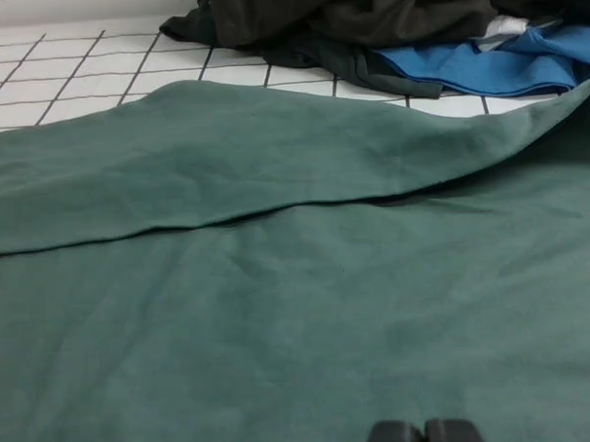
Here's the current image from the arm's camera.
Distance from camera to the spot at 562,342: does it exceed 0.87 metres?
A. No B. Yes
A

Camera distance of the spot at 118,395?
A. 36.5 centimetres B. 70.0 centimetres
A

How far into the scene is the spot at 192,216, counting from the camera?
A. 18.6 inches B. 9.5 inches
A

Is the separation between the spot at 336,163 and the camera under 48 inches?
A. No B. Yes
B

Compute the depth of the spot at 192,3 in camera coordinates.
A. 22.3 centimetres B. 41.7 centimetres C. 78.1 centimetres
C

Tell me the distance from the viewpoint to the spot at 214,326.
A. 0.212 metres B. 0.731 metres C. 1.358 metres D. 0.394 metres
D

